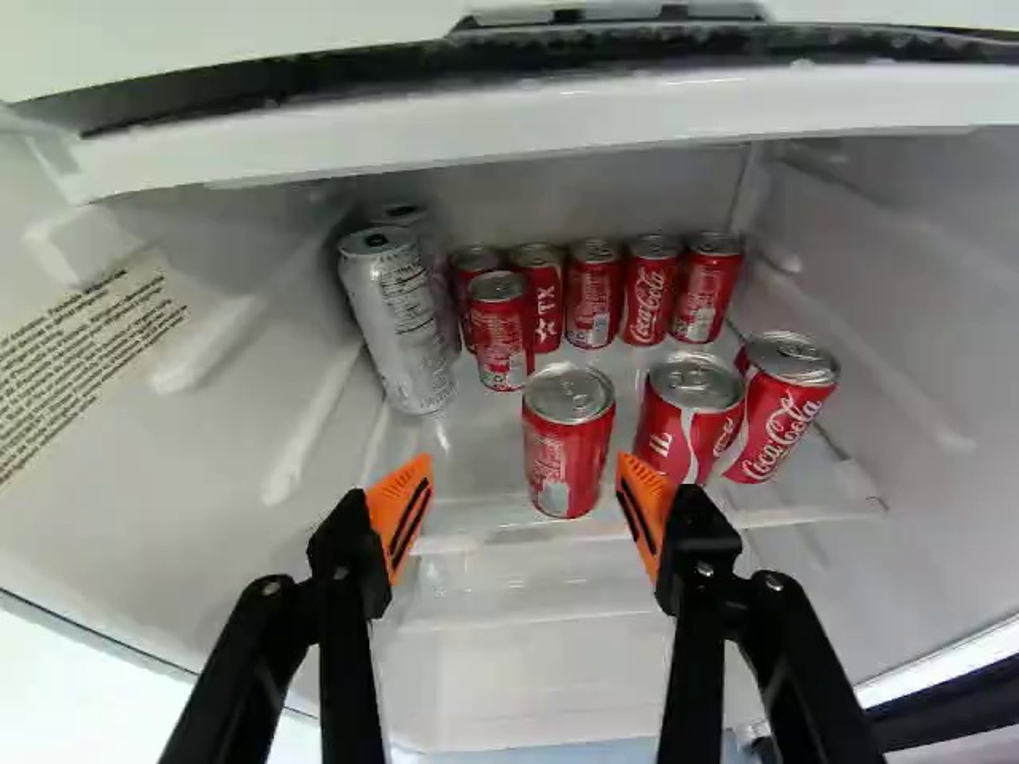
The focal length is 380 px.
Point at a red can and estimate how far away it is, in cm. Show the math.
Location: (569, 443)
Endpoints: (524, 441), (610, 441)
Size in pixels = 610 - 524 = 86 px
Actual size ≈ 5.2 cm
Depth = focal length * actual size / size in pixels = 380 * 5.2 / 86 = 23.0 cm
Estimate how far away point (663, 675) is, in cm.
50.2
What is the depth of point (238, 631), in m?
0.100
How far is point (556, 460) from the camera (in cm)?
22.9
